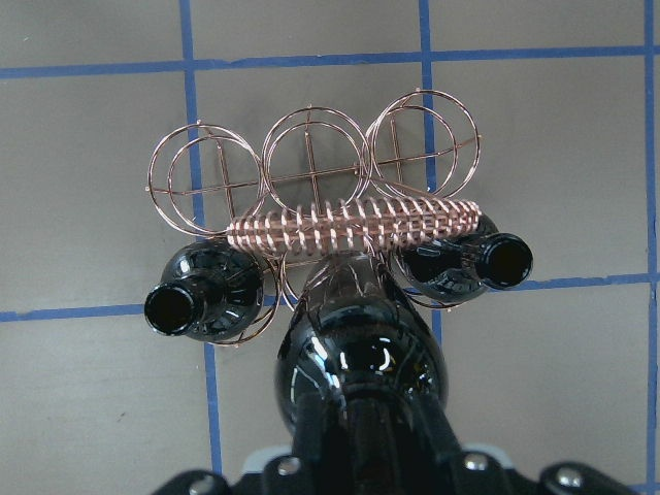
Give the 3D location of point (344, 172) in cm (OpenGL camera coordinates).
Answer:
(0.9, 7.2, -48.3)

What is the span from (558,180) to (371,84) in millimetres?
219

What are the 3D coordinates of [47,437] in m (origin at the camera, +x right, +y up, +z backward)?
(-0.298, -0.201, -0.490)

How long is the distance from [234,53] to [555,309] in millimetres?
425

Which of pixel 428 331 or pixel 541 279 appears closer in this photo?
pixel 428 331

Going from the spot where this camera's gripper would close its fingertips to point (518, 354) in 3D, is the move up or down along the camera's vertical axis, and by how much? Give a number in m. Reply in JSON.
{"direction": "down", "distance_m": 0.059}

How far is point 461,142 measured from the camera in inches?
19.22

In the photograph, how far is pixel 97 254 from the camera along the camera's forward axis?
18.82 inches

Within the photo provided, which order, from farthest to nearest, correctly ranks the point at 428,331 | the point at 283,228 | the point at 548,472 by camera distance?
the point at 428,331 > the point at 283,228 > the point at 548,472

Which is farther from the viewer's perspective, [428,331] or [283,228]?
[428,331]

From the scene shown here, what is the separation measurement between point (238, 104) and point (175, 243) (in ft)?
0.503

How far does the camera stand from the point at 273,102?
0.475 metres

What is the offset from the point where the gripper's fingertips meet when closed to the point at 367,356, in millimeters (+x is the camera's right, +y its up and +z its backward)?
(1, 18, -18)

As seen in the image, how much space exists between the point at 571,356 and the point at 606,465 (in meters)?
0.135

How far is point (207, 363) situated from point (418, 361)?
0.357m

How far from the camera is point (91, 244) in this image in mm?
477

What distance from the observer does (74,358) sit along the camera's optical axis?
0.485m

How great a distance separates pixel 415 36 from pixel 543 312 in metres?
0.318

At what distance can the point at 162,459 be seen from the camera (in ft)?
1.639

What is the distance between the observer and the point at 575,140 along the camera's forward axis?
0.496 meters

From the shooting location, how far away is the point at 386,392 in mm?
159

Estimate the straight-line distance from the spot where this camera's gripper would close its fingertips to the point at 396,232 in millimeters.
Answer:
66

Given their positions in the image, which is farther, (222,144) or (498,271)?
(222,144)

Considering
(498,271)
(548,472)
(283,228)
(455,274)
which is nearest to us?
(548,472)

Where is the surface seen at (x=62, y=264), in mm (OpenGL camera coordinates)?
(-274, -21, -477)

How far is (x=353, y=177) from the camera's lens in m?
0.485

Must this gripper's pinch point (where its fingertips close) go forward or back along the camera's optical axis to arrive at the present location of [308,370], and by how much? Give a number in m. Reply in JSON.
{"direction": "forward", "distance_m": 0.023}
